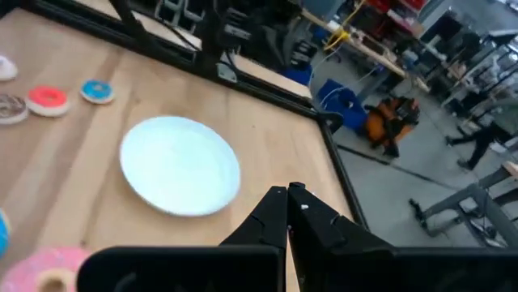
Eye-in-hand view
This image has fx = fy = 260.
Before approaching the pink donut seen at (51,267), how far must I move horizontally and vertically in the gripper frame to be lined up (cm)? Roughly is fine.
left by 22 centimeters; down by 15 centimeters
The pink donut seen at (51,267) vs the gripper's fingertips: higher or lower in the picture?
lower
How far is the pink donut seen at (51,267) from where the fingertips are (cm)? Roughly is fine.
28 centimeters
